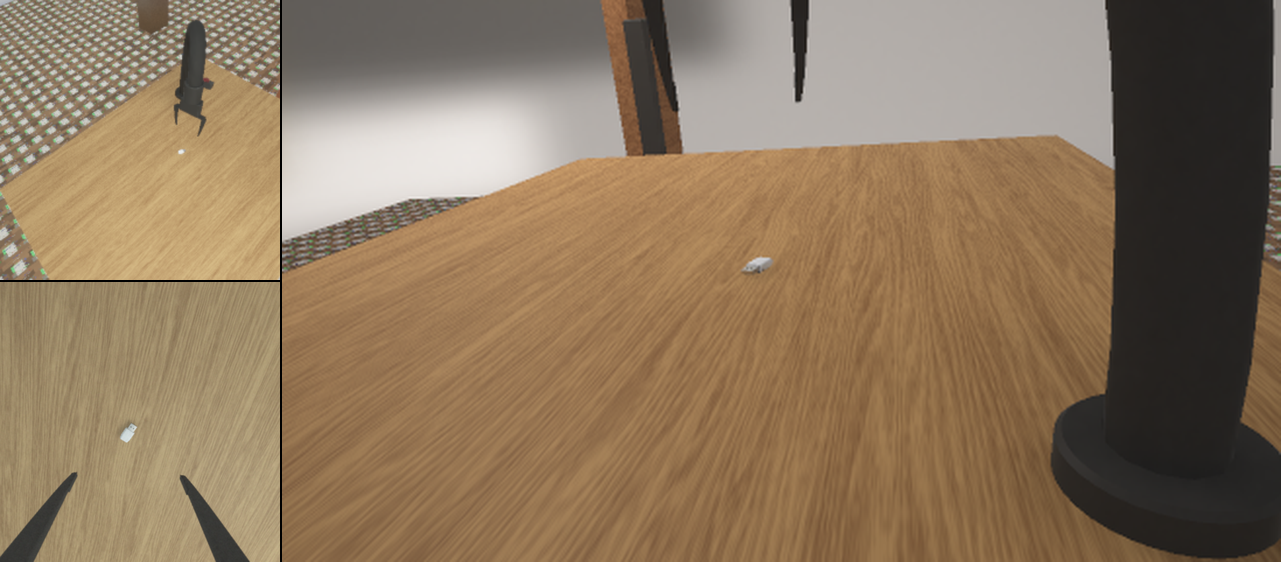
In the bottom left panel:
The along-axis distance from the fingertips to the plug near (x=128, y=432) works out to 14.3 centimetres.
